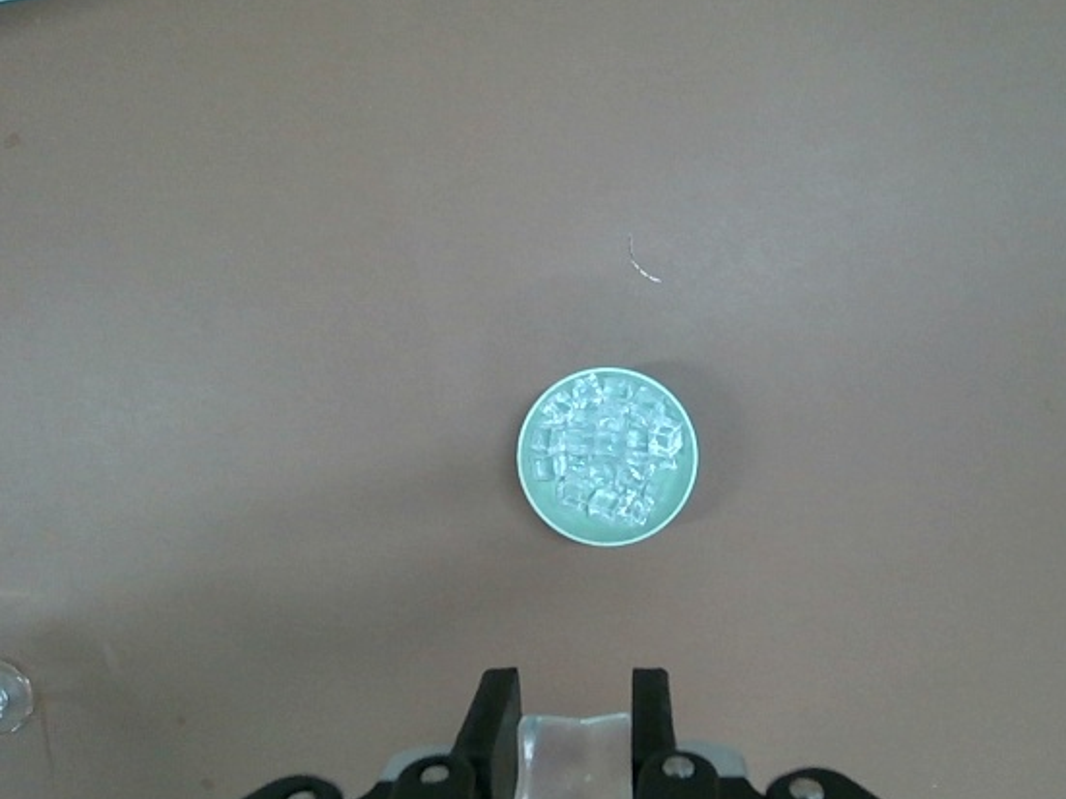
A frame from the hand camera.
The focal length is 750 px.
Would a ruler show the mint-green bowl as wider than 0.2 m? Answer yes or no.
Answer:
No
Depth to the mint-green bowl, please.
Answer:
It's 0.577 m away.
